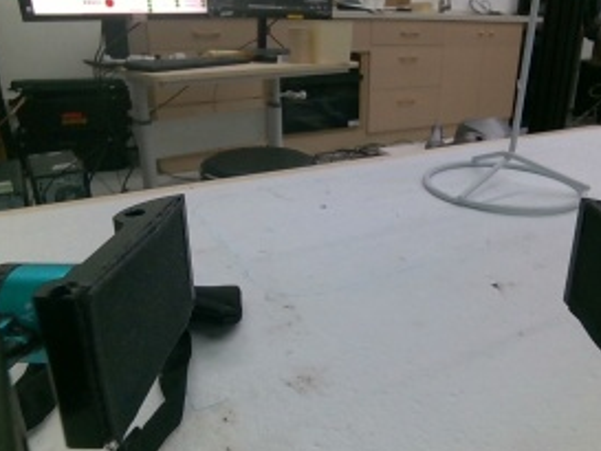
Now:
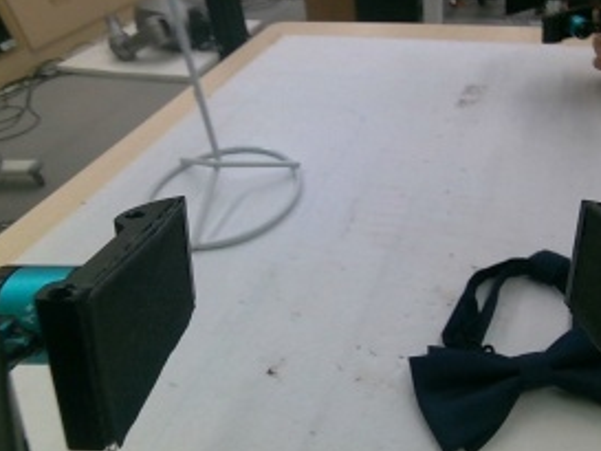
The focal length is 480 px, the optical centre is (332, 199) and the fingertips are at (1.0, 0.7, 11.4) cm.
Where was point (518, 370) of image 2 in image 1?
out of view
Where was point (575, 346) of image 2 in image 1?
out of view
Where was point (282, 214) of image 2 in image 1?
[556, 211]
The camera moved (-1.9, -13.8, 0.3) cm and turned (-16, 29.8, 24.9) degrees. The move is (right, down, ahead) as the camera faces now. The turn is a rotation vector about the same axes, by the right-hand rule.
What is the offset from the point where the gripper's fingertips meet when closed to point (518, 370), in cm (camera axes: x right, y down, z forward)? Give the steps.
Same point in image 1: out of view, so can't triangulate
Depth by eye ≈ 23.6 cm
Right of the camera = (x − centre x) × depth / focal length = (518 − 332) × 23.6 / 480 = 9.1 cm
Down from the camera = (y − centre y) × depth / focal length = (370 − 199) × 23.6 / 480 = 8.4 cm
From the fingertips = (right, down, depth) − fingertips = (9.1, 8.4, 23.6) − (1.0, 0.7, 11.4) = (8.1, 7.7, 12.2) cm
Would the fingertips close on that exact spot? no
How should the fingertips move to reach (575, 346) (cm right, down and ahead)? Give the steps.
Same point in image 1: out of view, so can't triangulate
Depth by eye ≈ 23.5 cm
Right of the camera = (x − centre x) × depth / focal length = (575 − 332) × 23.5 / 480 = 11.9 cm
Down from the camera = (y − centre y) × depth / focal length = (346 − 199) × 23.5 / 480 = 7.2 cm
From the fingertips = (right, down, depth) − fingertips = (11.9, 7.2, 23.5) − (1.0, 0.7, 11.4) = (10.9, 6.5, 12.1) cm
Would the fingertips close on that exact spot? no
